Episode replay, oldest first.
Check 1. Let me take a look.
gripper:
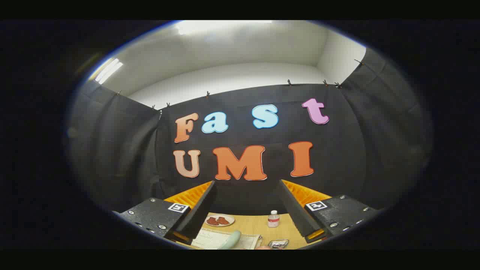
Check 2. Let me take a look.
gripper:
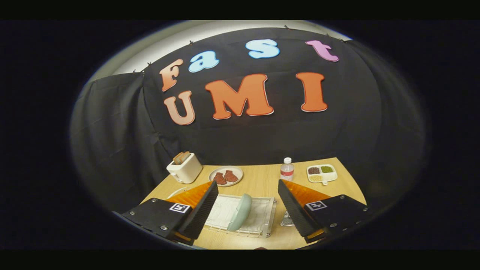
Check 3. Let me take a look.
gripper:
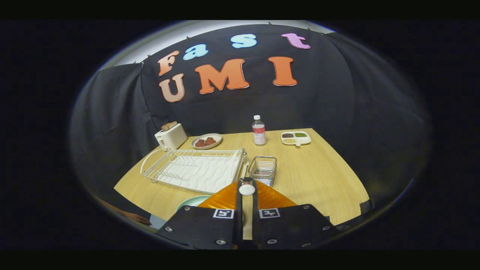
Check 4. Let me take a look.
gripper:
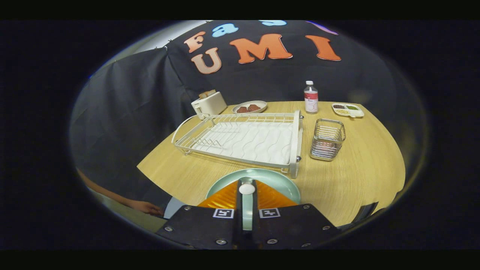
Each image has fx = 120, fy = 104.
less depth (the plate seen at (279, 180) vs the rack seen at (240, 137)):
The plate
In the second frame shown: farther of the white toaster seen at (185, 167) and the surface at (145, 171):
The surface at (145, 171)
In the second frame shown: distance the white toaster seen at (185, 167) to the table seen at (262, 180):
0.43 m
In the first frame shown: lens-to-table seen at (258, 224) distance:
0.58 m
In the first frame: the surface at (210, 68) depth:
1.63 m
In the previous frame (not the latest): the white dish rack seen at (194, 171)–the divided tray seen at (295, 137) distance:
0.53 m
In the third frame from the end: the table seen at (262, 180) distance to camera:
0.61 m
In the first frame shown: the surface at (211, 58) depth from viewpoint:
1.46 m
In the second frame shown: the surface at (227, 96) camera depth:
0.63 m
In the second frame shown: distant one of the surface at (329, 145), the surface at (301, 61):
The surface at (329, 145)
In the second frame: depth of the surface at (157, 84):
0.68 m
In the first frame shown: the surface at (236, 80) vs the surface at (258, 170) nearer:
The surface at (258, 170)
